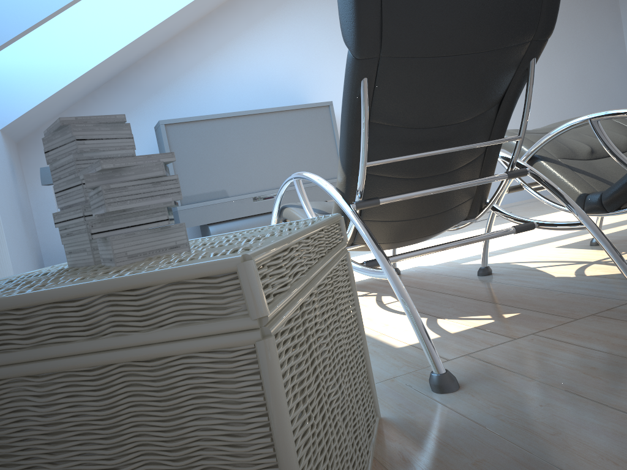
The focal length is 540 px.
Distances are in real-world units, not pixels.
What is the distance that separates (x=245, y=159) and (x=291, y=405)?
4445 mm

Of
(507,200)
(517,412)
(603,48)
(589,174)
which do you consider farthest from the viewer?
(603,48)

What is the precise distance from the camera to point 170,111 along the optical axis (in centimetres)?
523

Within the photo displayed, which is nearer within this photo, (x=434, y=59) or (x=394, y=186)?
(x=434, y=59)

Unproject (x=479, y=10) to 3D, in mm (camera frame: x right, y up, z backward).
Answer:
(498, 677, -1633)

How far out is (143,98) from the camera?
5.14m

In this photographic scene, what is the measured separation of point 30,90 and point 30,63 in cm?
20

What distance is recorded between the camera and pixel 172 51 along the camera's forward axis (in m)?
5.23

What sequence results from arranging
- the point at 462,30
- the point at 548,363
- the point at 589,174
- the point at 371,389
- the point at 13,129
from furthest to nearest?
the point at 13,129 > the point at 589,174 > the point at 462,30 > the point at 548,363 > the point at 371,389

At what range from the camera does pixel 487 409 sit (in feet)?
4.15

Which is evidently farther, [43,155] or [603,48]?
[603,48]

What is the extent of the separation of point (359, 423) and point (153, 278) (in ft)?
2.07

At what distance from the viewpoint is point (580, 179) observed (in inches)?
87.1

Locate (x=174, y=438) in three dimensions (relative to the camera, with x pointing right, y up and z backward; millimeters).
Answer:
(-161, -236, -629)

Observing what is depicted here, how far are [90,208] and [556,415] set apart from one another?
1065 mm

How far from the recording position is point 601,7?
696 cm

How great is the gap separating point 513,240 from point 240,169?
245cm

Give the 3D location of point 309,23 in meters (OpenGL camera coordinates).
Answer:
(-0.04, 2.21, -5.68)

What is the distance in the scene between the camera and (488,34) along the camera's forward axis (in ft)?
5.51

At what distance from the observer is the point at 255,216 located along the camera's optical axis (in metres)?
5.01

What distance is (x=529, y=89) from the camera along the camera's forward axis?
6.15 ft

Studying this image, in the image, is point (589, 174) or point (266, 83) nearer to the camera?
point (589, 174)

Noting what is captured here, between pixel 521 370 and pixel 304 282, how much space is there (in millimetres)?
919
